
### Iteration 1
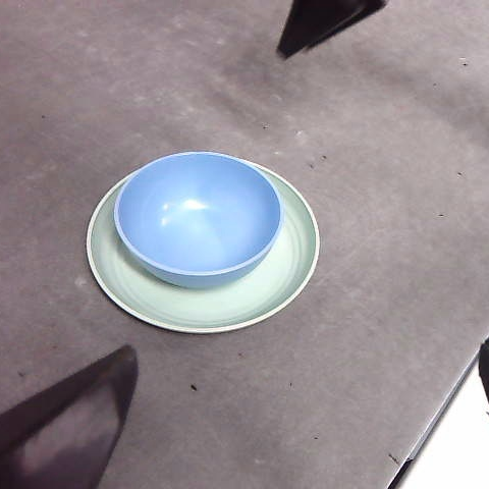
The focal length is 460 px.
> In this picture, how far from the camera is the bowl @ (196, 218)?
Approx. 44.1cm.

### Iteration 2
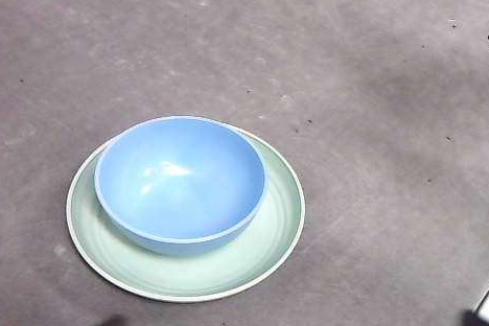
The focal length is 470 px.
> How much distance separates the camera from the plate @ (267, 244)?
Approx. 41.7cm.
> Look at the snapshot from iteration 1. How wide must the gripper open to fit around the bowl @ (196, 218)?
Approx. 13.2cm.
